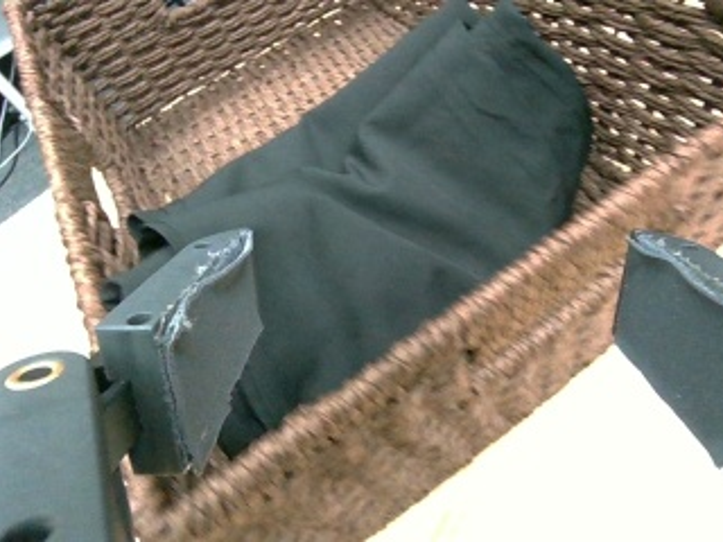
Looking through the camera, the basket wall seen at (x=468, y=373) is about 0.15 m away.
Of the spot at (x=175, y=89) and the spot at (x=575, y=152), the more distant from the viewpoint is the spot at (x=175, y=89).
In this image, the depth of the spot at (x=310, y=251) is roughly 0.20 m.
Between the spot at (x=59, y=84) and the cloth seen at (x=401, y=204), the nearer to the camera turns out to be the cloth seen at (x=401, y=204).
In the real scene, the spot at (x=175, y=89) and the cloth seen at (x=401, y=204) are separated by 0.28 m, point to point.
